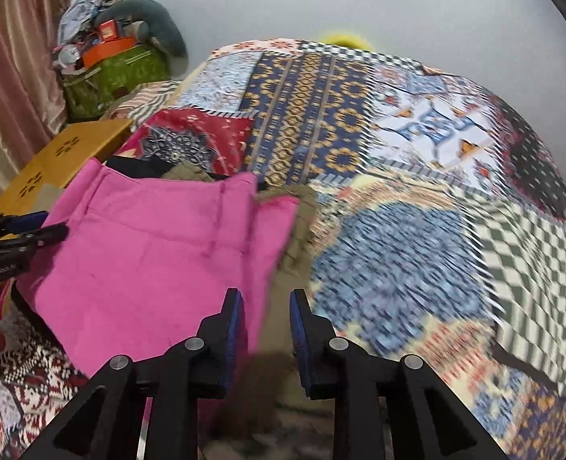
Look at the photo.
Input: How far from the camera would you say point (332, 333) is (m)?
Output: Roughly 0.084 m
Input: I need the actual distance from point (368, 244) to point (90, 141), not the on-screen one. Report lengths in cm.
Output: Roughly 58.1 cm
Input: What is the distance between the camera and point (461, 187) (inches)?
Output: Roughly 8.2 in
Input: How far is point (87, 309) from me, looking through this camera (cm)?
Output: Roughly 12.5 cm
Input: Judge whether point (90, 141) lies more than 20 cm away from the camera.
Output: Yes
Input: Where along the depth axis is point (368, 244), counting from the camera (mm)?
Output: Roughly 167 mm
